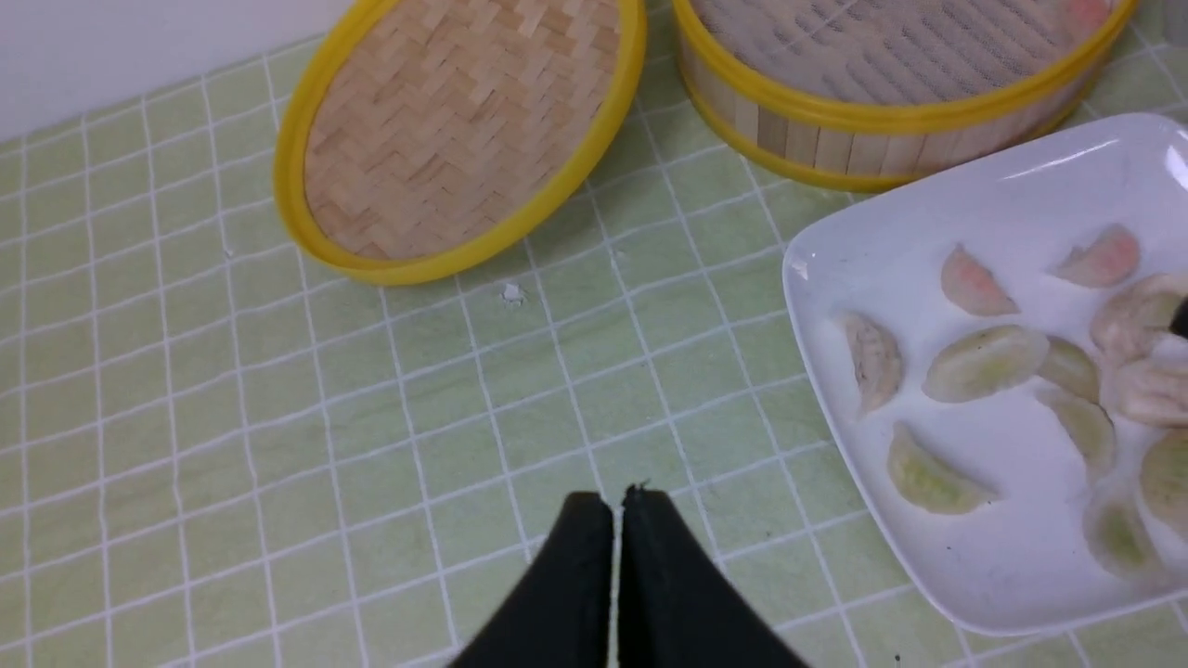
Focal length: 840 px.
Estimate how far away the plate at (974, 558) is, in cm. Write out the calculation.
Physical span ≈ 23.6 cm
Edges: (968, 163), (1115, 612)
Span in pixels = √((1115 - 968)² + (612 - 163)²) = 472 px
Depth = focal length × physical span / span in pixels = 840 × 23.6 / 472 = 42.0 cm
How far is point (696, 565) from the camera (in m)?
0.093
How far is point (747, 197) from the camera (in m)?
0.497
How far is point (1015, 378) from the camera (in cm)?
42.4
